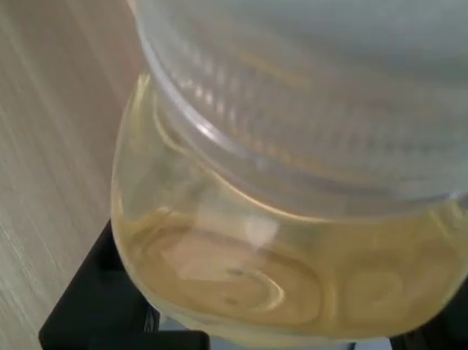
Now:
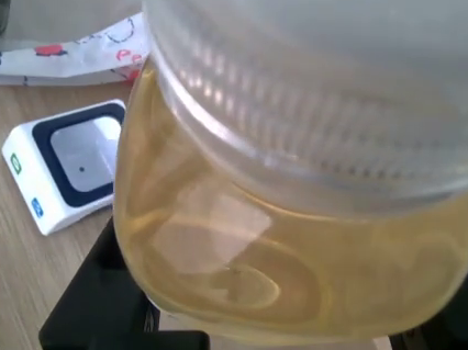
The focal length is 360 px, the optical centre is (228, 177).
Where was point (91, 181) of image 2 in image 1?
out of view
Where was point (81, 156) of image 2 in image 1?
out of view
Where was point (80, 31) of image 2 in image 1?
out of view
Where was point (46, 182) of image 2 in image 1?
out of view
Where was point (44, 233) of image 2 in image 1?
out of view
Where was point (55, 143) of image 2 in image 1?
out of view
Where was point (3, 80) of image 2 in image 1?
out of view
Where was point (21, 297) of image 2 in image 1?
out of view
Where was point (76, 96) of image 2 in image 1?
out of view
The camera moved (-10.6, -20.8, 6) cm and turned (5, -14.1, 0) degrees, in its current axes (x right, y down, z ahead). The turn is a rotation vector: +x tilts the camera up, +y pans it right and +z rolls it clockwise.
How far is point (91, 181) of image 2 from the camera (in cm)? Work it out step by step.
Match in image 1: out of view, so can't triangulate
Estimated depth: about 32.8 cm
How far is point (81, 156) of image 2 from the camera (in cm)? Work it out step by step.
Match in image 1: out of view, so can't triangulate
Estimated depth: about 33.1 cm
